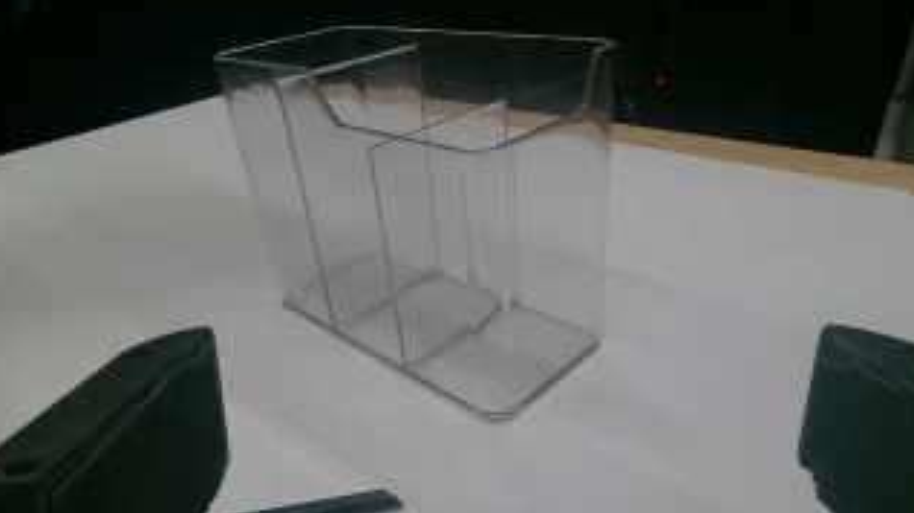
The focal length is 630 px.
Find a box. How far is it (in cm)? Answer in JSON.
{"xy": [422, 211], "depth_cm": 17.1}
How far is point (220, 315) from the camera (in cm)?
26.7
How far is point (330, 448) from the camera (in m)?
0.194
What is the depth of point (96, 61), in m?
0.762
